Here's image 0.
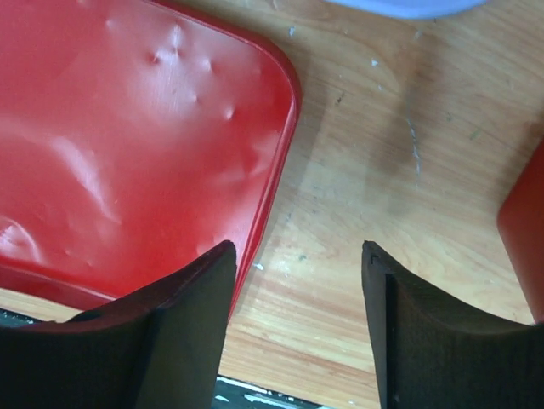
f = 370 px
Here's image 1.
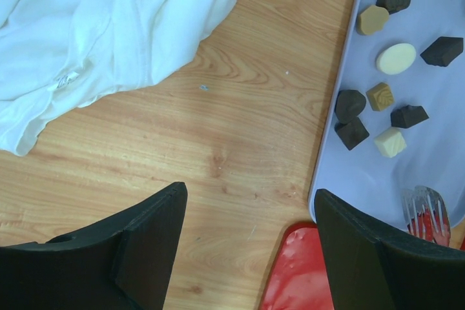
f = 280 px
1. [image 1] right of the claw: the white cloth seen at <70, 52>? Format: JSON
{"result": false}
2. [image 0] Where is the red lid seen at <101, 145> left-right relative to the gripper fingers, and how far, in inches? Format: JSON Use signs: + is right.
{"right_in": -3}
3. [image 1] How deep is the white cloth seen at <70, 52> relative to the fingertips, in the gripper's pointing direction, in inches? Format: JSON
{"result_in": 4}
